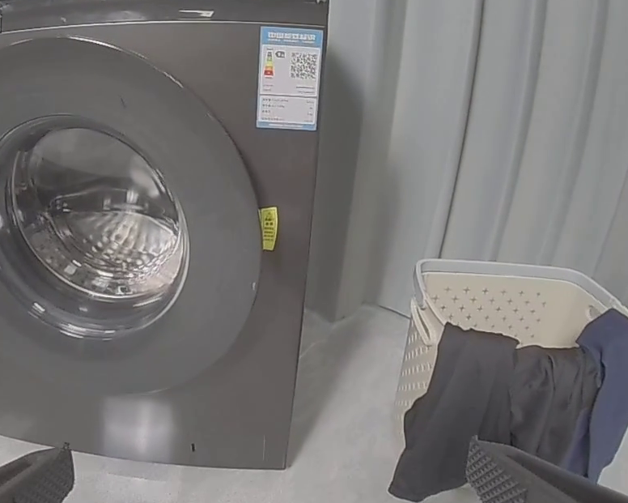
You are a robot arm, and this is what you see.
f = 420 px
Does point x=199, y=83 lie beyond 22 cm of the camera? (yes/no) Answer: Yes
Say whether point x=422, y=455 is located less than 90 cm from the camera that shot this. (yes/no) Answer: Yes
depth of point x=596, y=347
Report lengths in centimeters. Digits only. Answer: 57.5
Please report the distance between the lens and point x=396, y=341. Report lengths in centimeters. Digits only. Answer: 112.7
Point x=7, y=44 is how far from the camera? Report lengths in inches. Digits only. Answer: 14.7
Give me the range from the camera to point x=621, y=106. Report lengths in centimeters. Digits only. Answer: 103.9
